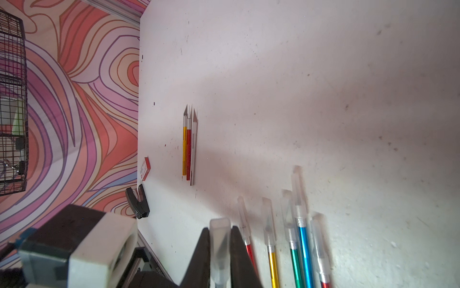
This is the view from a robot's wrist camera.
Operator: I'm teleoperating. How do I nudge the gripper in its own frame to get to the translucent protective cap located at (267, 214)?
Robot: right: 54 mm, down: 71 mm and forward: 78 mm
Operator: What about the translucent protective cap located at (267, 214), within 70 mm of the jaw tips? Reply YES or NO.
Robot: NO
